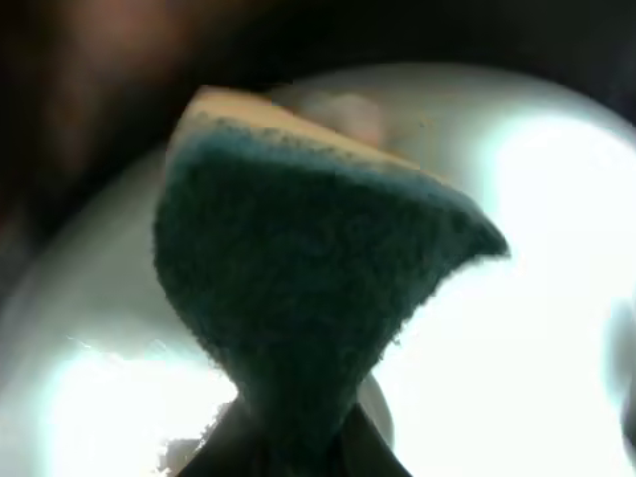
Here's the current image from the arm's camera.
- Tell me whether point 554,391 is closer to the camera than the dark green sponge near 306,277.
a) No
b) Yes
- a)
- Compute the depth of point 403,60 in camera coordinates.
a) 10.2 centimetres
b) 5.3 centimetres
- a)
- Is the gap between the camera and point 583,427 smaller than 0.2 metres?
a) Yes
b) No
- a)
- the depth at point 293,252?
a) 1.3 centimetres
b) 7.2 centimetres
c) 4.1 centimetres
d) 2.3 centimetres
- b)
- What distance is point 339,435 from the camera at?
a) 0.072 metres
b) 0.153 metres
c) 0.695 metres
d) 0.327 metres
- a)
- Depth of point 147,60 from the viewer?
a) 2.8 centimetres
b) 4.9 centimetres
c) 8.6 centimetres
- c)
